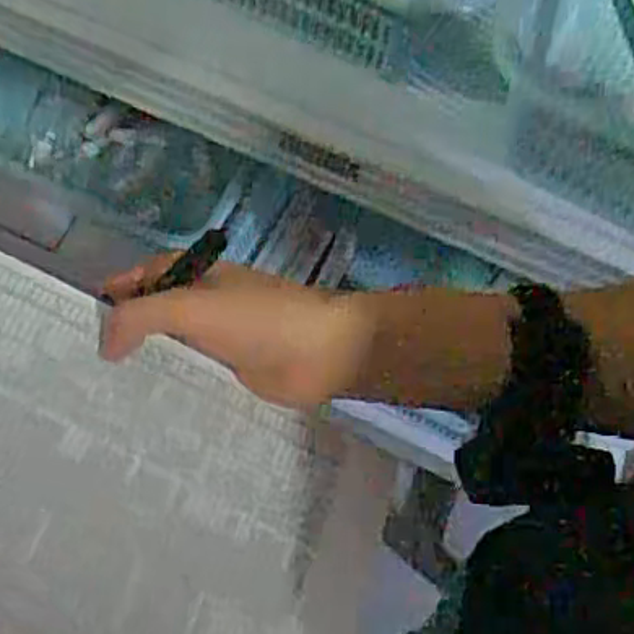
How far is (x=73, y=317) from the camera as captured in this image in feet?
1.508

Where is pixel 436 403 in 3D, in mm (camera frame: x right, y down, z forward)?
(57, 41, 468)

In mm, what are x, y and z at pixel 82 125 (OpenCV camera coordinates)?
(-263, -213, 988)

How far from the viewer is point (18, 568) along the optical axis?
0.428m

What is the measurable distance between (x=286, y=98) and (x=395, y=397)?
235 mm

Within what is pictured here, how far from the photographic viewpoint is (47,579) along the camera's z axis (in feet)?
1.411

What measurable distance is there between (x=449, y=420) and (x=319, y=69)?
268 millimetres

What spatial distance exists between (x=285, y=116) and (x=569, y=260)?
212mm

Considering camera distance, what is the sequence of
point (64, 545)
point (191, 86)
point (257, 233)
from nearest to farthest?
point (64, 545)
point (191, 86)
point (257, 233)

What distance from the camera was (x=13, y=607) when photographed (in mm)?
421

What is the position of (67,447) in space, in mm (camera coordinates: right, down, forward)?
(-122, 64, 446)

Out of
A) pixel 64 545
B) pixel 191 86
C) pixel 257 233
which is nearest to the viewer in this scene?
pixel 64 545

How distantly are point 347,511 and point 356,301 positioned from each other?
0.343ft

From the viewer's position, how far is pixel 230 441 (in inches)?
18.47

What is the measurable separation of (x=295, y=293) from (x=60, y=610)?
0.597ft

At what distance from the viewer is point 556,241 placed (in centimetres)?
62.5

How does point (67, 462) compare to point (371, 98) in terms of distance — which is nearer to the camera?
point (67, 462)

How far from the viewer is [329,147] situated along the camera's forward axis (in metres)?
0.616

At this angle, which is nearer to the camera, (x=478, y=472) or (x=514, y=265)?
(x=478, y=472)

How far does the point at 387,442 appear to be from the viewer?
471 mm

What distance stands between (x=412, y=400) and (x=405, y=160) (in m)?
0.207

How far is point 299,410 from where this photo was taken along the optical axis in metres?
0.478

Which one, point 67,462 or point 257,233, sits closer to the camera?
point 67,462
